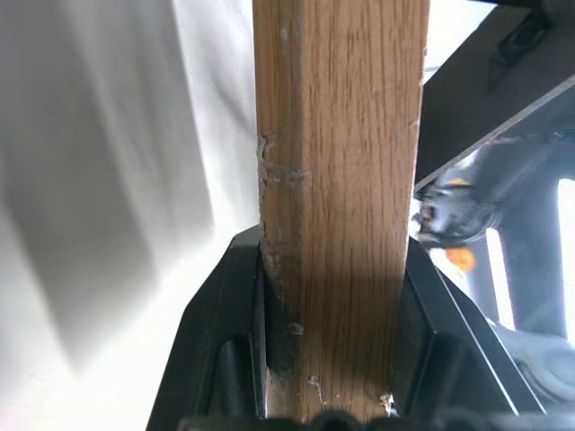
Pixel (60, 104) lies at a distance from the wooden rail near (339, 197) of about 0.095 meters.
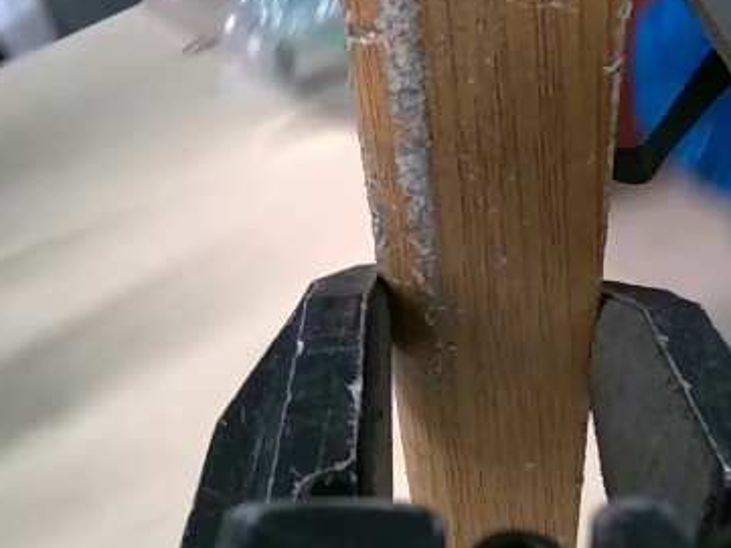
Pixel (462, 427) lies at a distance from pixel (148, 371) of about 0.235 meters.
